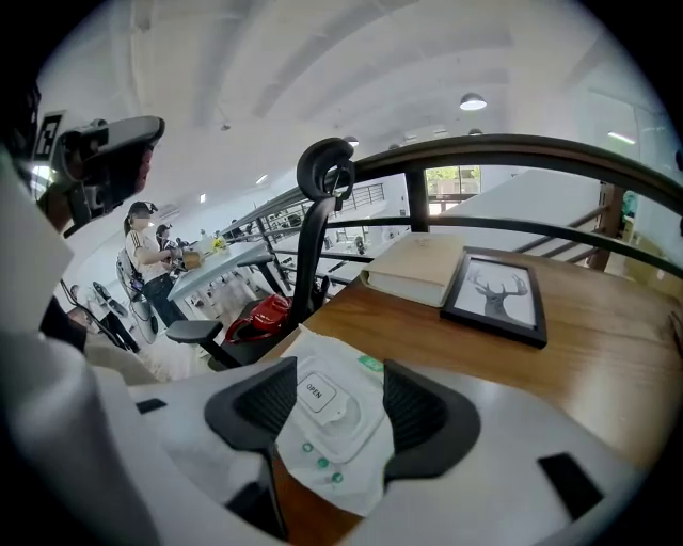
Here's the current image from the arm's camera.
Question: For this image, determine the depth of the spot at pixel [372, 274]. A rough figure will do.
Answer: 12 inches

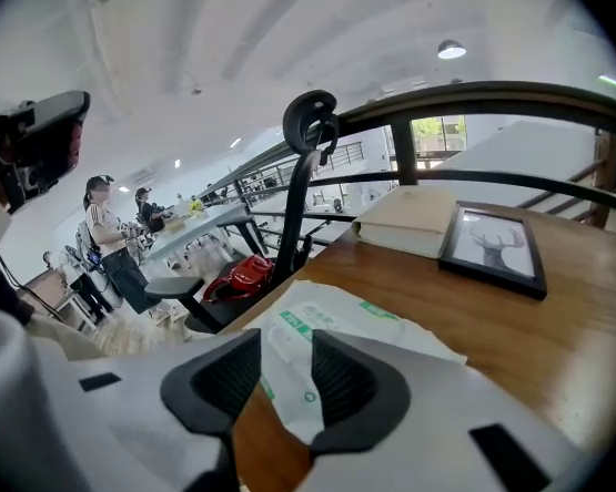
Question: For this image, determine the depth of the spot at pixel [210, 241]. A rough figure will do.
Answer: 124 inches

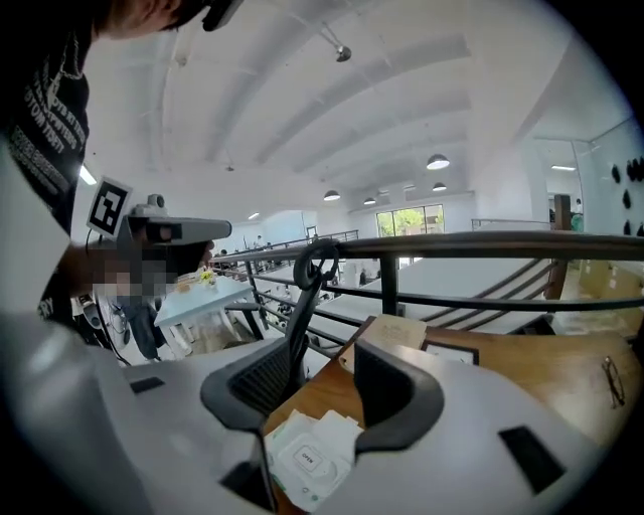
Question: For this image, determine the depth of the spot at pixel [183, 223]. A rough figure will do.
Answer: 6 inches

